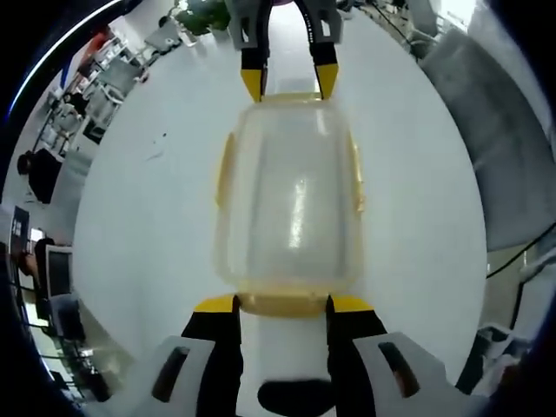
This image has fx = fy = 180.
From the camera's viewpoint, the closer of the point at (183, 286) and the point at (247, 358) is the point at (247, 358).
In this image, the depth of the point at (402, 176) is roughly 199 millimeters.
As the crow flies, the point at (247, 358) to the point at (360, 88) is 444 millimeters.
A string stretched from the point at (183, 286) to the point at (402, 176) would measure 329 millimeters.
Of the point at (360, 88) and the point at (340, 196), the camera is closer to the point at (340, 196).
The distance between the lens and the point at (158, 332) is 202 millimeters.
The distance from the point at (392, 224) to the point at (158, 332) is 383 millimeters.
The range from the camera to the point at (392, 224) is 188 millimeters.
